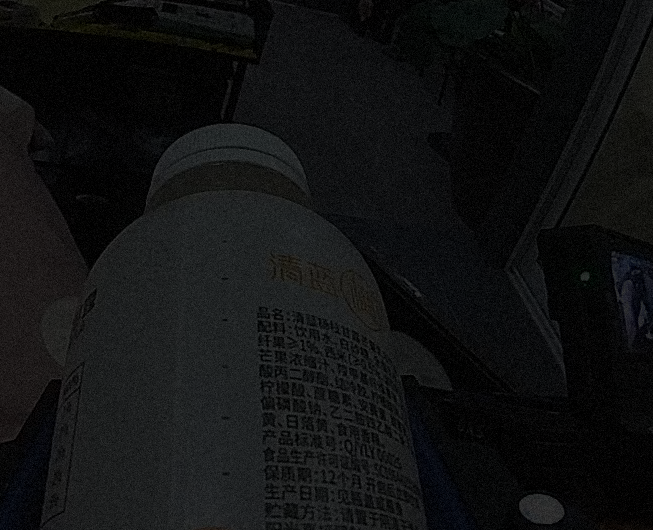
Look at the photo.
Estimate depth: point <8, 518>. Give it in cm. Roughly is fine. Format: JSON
{"result_cm": 7}
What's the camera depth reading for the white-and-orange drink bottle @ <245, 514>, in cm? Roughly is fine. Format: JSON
{"result_cm": 7}
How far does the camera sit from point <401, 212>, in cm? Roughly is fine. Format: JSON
{"result_cm": 217}
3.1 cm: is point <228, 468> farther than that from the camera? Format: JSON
{"result": true}
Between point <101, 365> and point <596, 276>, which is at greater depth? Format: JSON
{"result": "point <596, 276>"}
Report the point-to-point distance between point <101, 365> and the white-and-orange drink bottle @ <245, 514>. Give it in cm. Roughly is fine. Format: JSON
{"result_cm": 3}
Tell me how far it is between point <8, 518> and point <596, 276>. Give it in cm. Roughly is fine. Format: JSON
{"result_cm": 22}
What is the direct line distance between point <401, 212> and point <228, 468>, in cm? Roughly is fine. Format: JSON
{"result_cm": 213}
